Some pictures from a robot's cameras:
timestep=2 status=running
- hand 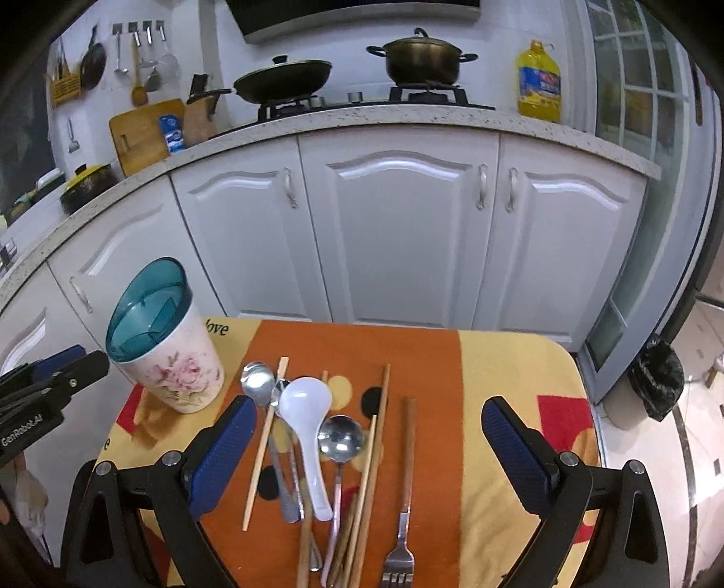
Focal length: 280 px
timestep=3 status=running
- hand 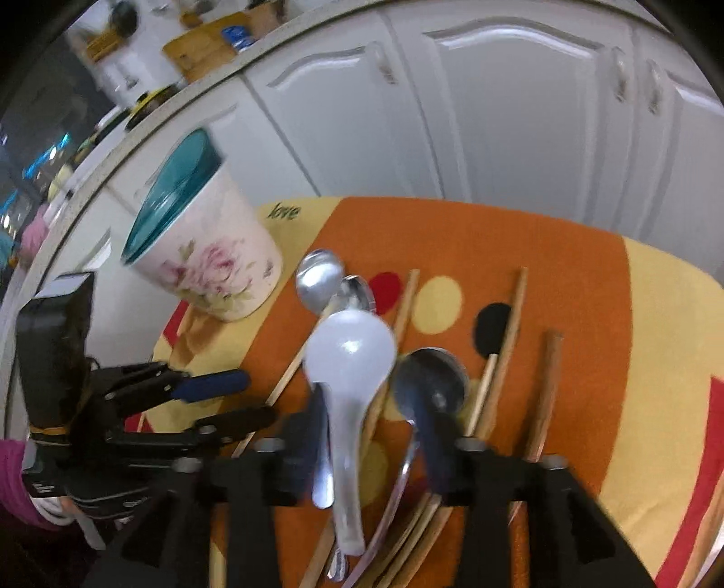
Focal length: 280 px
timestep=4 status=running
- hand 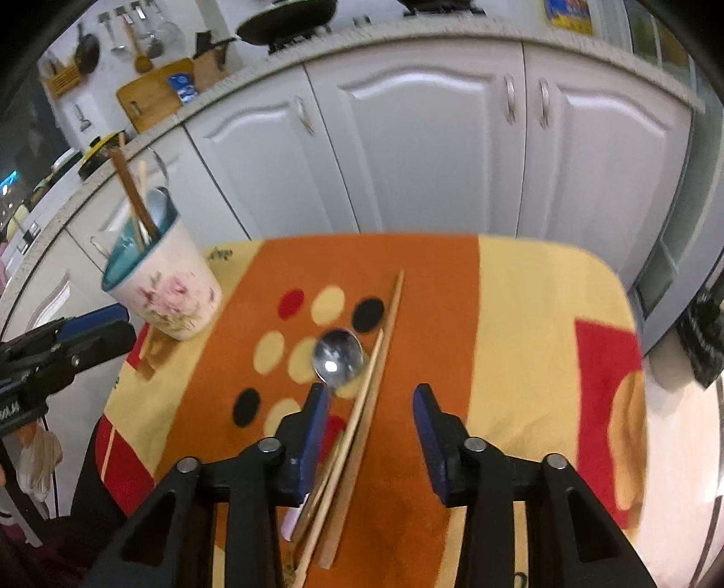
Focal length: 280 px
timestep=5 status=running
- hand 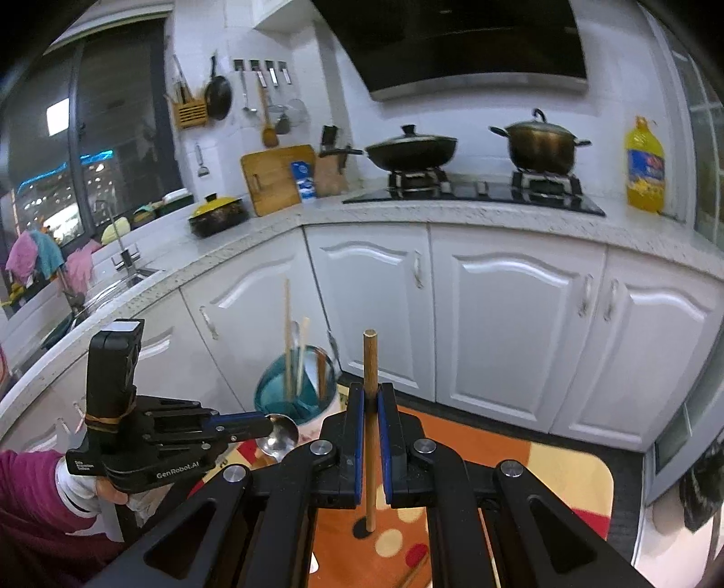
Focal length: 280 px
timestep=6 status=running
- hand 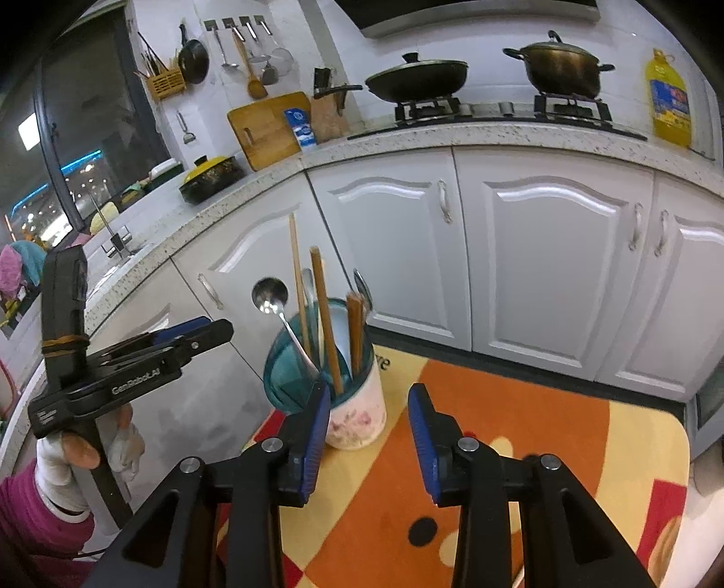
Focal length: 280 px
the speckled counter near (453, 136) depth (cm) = 44.2
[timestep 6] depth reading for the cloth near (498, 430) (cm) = 27.3
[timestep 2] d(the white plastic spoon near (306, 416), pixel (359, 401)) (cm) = 5.6
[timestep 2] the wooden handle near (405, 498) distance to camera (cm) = 19.2
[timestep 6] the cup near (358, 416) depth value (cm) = 25.7
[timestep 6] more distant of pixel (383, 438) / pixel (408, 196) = pixel (408, 196)
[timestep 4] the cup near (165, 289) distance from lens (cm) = 21.9
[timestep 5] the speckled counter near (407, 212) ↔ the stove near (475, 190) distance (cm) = 20.1
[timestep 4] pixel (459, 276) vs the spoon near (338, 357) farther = pixel (459, 276)
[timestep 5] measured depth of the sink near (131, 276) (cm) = 75.2
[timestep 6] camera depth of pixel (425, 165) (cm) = 54.4
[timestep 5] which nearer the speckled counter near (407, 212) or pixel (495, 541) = pixel (495, 541)
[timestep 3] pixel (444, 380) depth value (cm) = 12.7
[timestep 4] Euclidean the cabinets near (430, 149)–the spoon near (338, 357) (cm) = 53.7
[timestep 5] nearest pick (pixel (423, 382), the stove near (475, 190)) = stove near (475, 190)
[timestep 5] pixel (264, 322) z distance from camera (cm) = 85.7
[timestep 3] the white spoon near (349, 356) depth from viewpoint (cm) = 15.9
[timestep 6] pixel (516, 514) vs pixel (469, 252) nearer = pixel (516, 514)
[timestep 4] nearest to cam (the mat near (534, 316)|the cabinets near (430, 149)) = mat
